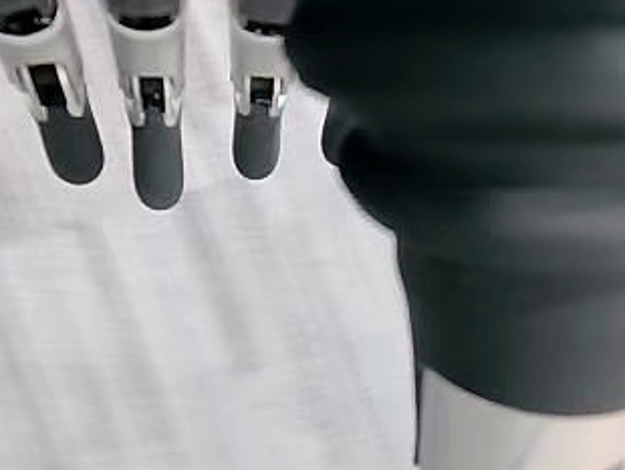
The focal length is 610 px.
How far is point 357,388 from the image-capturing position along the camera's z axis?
738 mm

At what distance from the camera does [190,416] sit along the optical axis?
2.028 feet

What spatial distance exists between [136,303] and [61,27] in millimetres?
508

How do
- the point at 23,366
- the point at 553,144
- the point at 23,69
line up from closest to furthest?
1. the point at 553,144
2. the point at 23,69
3. the point at 23,366

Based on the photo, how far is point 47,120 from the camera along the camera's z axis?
0.16m

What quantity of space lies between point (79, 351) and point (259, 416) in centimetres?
21.2

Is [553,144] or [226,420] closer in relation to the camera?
[553,144]

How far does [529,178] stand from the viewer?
6.0 cm

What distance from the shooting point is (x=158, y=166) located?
16.9 centimetres

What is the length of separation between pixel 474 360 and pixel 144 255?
23.59 inches

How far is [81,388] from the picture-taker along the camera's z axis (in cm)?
56.2

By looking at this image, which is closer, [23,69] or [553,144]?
[553,144]

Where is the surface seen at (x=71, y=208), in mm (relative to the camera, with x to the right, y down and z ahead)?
(-247, -27, 606)

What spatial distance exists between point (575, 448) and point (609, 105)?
0.143 ft

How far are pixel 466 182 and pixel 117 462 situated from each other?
0.59 meters

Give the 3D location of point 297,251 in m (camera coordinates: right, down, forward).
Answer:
(-0.020, 0.020, 0.746)

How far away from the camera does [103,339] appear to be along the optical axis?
0.59 m

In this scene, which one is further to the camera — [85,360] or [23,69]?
[85,360]

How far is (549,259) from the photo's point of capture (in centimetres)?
6.4

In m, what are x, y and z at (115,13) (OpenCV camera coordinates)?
(-0.043, -0.048, 0.135)

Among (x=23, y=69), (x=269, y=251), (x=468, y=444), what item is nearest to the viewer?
(x=468, y=444)

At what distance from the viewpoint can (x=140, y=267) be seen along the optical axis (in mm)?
631

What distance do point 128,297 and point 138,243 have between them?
6.1cm
